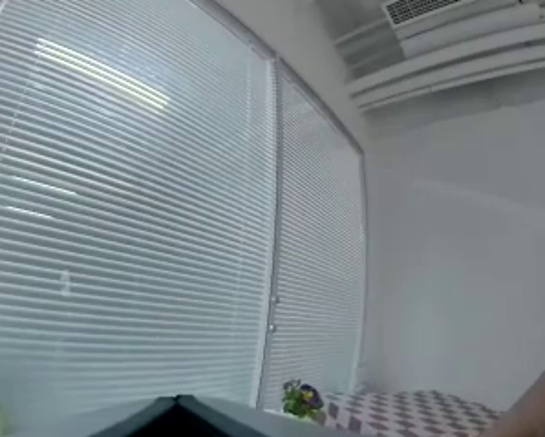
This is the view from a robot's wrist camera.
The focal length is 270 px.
farther from camera: the surface at 103,211 or the surface at 163,240? the surface at 163,240
Need depth of the surface at 189,52 from the camera. (Unit: m) 0.807 m
distance from camera to the surface at 97,119 (m)? 0.535 m
Say how much deeper the surface at 330,337 sits than the surface at 75,353. (Unit: m) 0.887 m
The surface at 255,273 — depth (m)? 0.912 m
Please estimate how far the surface at 163,240 lies from the surface at 75,353. (Unit: m) 0.341 m
